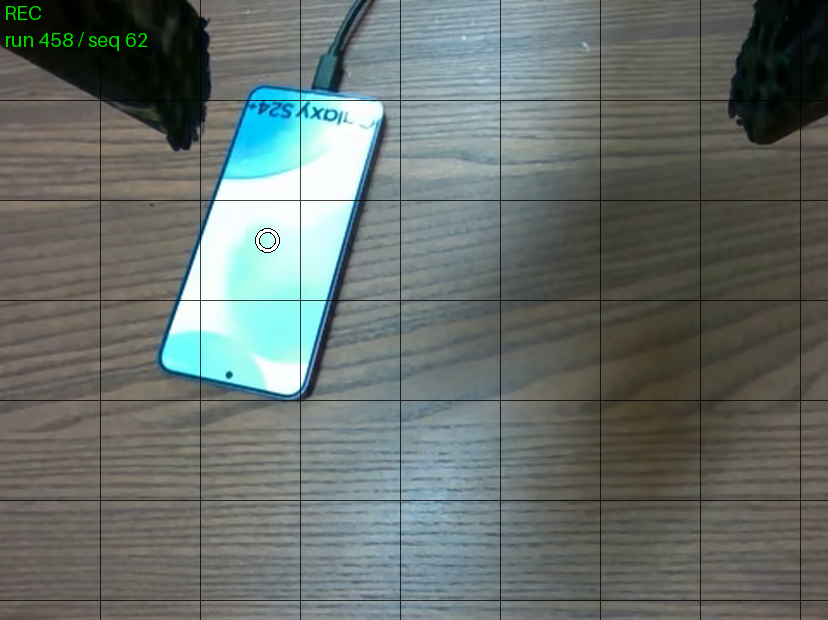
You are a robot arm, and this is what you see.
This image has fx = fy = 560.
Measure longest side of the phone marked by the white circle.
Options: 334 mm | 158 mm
158 mm
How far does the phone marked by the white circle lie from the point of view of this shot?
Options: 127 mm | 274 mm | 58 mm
274 mm
